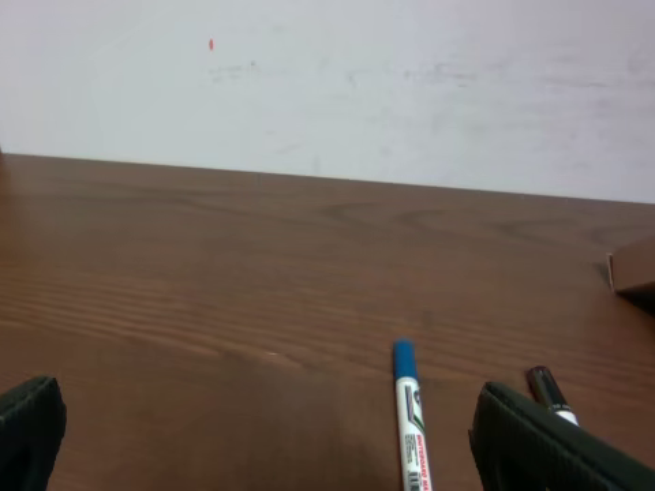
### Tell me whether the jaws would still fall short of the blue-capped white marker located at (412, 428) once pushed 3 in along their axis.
Yep

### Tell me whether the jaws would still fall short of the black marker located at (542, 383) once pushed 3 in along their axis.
Yep

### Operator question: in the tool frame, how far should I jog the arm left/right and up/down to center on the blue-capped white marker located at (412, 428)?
It's 8.8 cm to the right and 14.1 cm down.

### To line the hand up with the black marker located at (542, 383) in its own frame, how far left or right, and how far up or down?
In the tool frame, pointing the fingers straight at the black marker located at (542, 383) calls for a shift of 18.9 cm to the right and 14.3 cm down.

